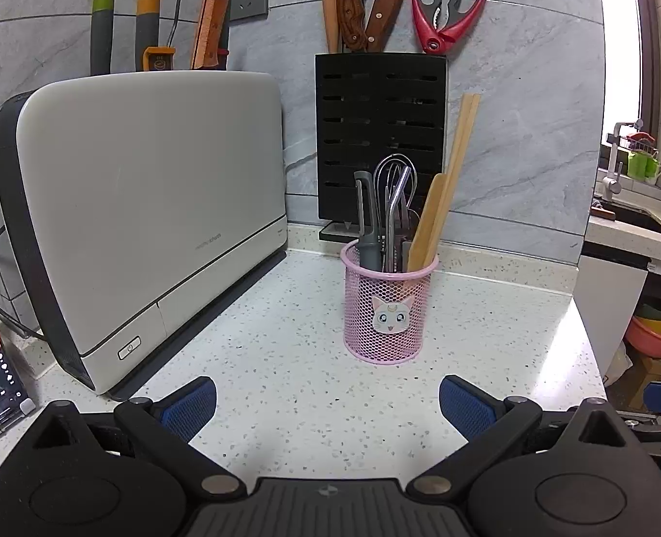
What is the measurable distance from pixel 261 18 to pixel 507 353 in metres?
0.558

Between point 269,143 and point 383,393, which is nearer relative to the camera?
point 383,393

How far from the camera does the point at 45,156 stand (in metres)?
0.180

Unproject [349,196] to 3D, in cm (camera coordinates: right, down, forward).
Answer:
(2.5, -9.4, 46.7)

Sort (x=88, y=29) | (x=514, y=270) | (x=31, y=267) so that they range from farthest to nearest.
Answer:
(x=514, y=270)
(x=88, y=29)
(x=31, y=267)

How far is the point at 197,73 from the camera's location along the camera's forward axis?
12.10 inches

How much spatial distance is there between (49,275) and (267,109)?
0.343 m

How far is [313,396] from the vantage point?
0.296 meters

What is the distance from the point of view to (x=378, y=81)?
1.279 ft

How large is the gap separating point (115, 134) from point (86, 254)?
0.097m

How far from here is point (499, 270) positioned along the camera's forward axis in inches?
18.52

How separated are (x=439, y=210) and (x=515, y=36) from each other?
28.5cm

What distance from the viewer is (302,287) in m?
0.472

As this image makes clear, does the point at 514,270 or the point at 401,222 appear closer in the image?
the point at 401,222

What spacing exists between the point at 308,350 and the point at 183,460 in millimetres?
292

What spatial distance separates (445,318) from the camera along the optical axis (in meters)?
0.401

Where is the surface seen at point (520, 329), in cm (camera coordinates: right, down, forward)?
(22.2, 6.8, 37.6)

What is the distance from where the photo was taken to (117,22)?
320 millimetres

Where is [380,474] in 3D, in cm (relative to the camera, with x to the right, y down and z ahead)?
(3.6, 14.5, 22.4)

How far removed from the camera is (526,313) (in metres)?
0.404

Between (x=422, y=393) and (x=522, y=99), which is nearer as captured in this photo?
(x=422, y=393)

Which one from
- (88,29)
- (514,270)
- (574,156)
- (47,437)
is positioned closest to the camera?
(47,437)

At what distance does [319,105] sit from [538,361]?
0.393 m
